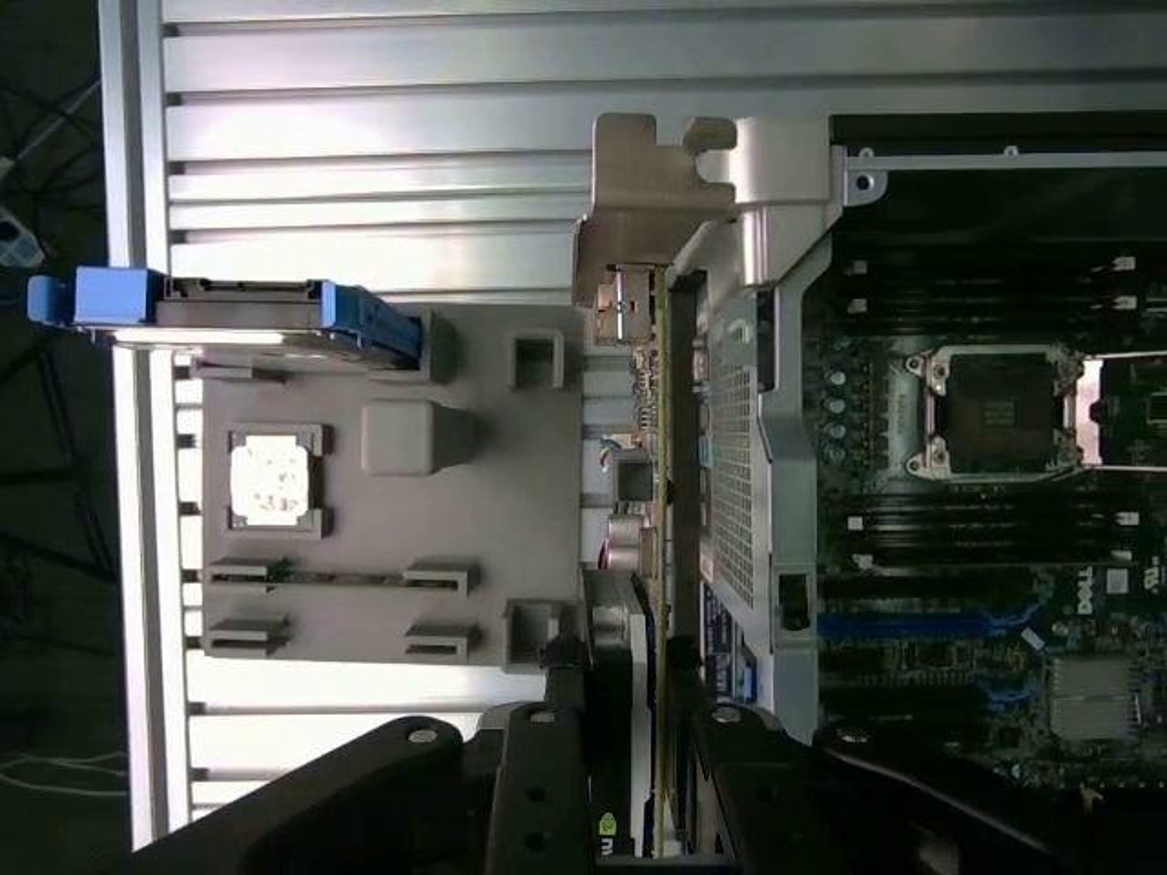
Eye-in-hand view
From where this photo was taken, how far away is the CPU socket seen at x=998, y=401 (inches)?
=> The depth is 15.4 in.
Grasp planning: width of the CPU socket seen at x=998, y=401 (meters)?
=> I'd estimate 0.082 m.
